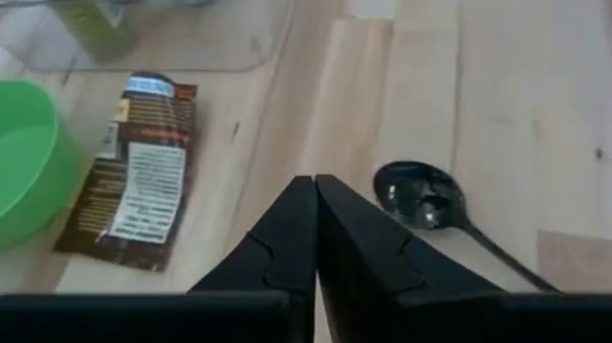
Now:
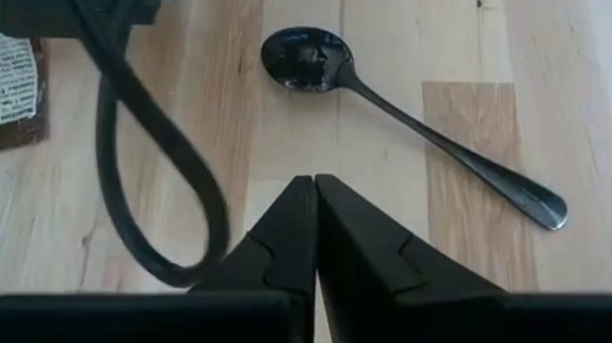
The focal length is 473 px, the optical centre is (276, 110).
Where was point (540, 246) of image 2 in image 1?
out of view
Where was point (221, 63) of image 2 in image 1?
hidden
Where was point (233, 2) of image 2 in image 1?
[348, 129]
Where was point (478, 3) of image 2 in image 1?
[599, 155]
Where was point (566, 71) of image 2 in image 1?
out of view
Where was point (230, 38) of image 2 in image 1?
[345, 164]
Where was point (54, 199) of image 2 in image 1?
hidden
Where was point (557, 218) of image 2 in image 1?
out of view
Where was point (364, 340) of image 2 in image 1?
on the gripper
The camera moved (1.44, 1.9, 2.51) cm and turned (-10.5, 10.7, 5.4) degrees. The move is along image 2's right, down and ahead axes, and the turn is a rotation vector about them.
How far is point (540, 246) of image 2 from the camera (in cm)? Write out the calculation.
Match in image 1: out of view, so can't triangulate
Estimated depth ≈ 21.2 cm
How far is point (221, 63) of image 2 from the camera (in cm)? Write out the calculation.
Match in image 1: hidden, so can't triangulate
Estimated depth ≈ 26.4 cm
